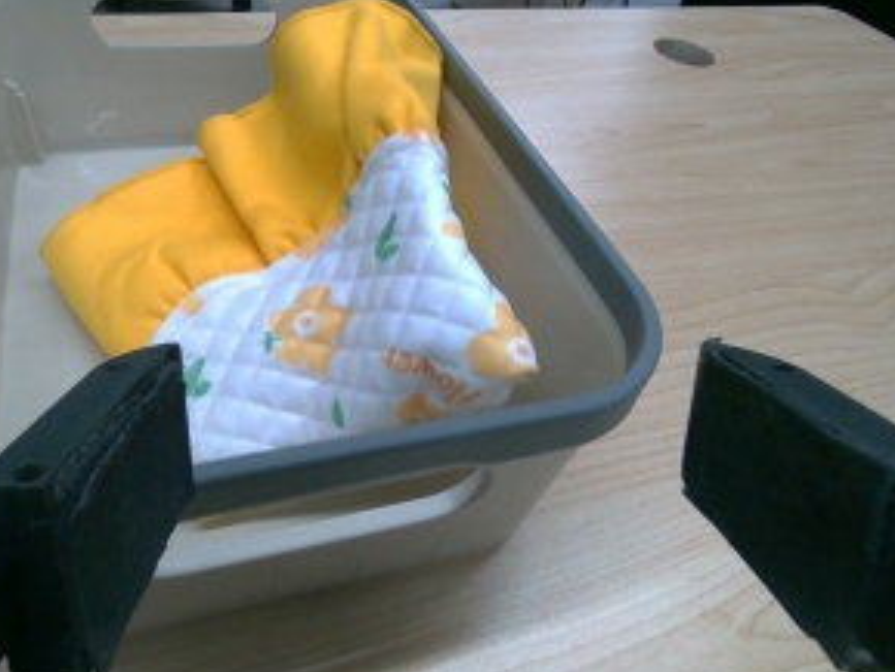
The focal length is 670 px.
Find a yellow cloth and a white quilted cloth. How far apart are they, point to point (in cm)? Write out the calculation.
Yellow cloth: at (212, 215), depth ≈ 26.1 cm
White quilted cloth: at (360, 339), depth ≈ 19.9 cm
Offset across the image ≈ 7.6 cm
Depth offset = 26.1 − 19.9 = 6.2 cm
Total distance = √(offset across the image² + depth offset²) = √(7.6² + 6.2²) = 9.8 cm
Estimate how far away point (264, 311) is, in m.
0.22
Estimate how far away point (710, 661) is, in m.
0.21
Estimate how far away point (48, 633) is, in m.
0.07
